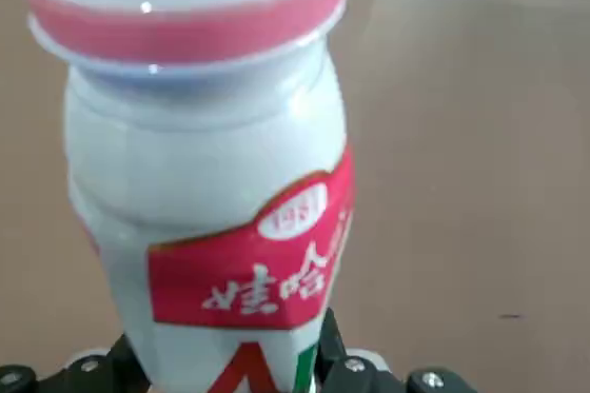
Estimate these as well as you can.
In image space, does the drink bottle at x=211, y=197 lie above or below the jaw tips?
Above.
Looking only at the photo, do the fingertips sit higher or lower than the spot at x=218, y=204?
Lower.
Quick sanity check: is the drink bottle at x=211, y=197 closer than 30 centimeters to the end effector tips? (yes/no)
Yes.
